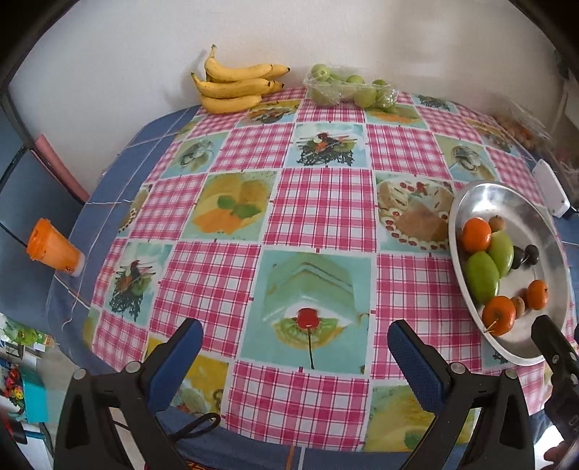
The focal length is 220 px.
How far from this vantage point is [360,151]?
0.957 ft

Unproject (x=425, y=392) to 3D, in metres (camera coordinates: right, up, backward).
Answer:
(0.051, -0.053, -0.063)

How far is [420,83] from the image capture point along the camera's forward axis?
1.133 feet

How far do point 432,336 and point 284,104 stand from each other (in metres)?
0.487

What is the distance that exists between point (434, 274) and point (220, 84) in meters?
0.542

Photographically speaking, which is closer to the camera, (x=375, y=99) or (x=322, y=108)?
(x=375, y=99)

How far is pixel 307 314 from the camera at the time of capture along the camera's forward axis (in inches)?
7.92

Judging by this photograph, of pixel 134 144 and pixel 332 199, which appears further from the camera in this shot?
pixel 134 144

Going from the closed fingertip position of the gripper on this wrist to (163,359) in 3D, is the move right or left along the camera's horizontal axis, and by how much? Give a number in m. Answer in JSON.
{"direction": "left", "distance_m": 0.049}

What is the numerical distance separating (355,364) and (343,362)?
0.010 metres

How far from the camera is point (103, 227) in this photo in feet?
1.083

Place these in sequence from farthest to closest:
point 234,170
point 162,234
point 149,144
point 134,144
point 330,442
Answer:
point 134,144 > point 149,144 > point 234,170 > point 162,234 > point 330,442

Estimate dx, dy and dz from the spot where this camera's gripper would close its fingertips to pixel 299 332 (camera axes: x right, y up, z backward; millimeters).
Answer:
(6, -36, -64)

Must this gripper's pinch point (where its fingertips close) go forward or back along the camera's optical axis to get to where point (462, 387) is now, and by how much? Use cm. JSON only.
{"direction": "back", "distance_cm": 8.1}

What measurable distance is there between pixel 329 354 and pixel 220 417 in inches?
4.84

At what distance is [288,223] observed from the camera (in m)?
0.251

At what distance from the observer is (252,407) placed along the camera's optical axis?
0.165 metres

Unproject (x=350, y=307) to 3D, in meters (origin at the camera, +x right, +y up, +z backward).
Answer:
(0.053, -0.049, -0.198)

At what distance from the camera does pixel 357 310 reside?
0.196 meters

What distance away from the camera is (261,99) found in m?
0.403

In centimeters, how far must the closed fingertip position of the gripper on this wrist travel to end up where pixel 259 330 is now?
8.5

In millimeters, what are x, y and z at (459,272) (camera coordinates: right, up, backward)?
(151, -16, -160)

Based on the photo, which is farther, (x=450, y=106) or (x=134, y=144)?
(x=134, y=144)

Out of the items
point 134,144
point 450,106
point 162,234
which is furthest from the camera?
point 134,144

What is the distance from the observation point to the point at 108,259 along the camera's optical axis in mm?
285

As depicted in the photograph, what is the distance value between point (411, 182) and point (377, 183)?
49mm

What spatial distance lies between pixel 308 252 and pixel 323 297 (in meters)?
0.051
